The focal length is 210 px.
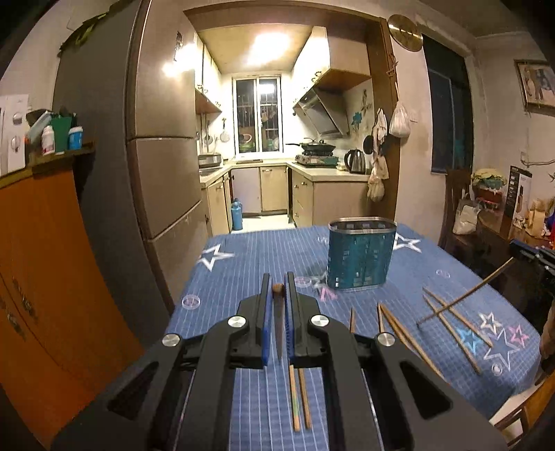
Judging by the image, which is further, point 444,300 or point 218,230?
point 218,230

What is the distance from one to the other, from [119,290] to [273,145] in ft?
10.561

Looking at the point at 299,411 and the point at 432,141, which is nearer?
the point at 299,411

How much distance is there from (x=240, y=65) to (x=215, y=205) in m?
2.314

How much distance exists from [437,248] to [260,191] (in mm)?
2663

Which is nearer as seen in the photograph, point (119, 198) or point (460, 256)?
point (119, 198)

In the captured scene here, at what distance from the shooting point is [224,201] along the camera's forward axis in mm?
2221

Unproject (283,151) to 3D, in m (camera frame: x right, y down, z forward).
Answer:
(0.084, -1.304, 3.406)

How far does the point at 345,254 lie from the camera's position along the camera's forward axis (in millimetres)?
410

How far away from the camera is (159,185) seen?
2.267 ft

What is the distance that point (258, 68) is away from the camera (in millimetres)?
2629

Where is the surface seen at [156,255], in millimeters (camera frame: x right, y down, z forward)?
(-437, 93, 669)

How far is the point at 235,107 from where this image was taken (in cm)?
302.9

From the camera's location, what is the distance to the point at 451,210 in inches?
55.43

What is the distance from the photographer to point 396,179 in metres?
1.338

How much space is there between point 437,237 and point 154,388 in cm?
215.2

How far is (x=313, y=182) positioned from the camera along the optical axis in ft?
5.290

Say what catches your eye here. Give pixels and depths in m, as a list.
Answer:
- table [242,277]: 0.510 m
- holder [360,255]: 0.407 m
